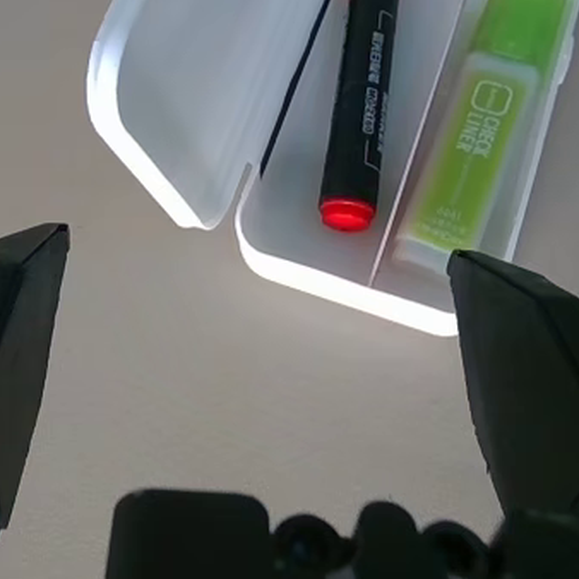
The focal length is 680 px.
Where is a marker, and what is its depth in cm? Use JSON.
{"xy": [362, 79], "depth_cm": 22.7}
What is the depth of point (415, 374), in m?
0.21
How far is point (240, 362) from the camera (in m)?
0.22
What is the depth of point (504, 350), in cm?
9.9
